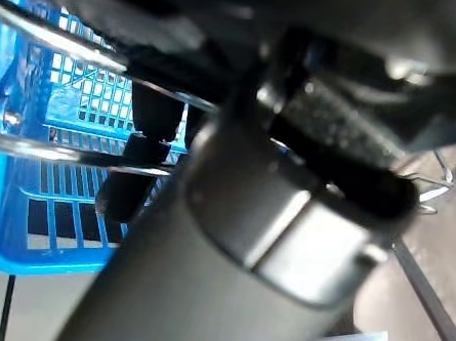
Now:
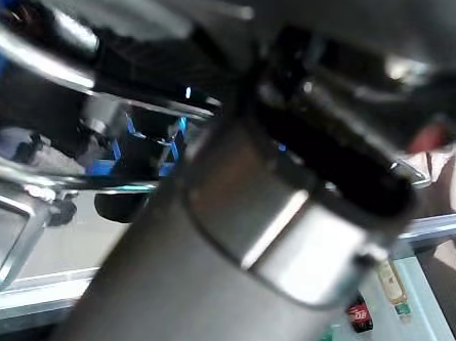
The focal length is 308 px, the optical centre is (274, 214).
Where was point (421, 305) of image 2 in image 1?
out of view
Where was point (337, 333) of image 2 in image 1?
out of view
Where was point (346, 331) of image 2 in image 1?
out of view
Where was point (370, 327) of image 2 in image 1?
out of view
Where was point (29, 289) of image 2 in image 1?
out of view
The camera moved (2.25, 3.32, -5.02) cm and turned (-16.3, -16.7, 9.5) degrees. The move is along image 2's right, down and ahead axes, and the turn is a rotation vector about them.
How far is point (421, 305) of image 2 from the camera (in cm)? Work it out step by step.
In image 1: out of view, so can't triangulate
Estimated depth ≈ 97.5 cm
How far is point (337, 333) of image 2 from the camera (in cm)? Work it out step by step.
In image 1: out of view, so can't triangulate
Estimated depth ≈ 84.7 cm
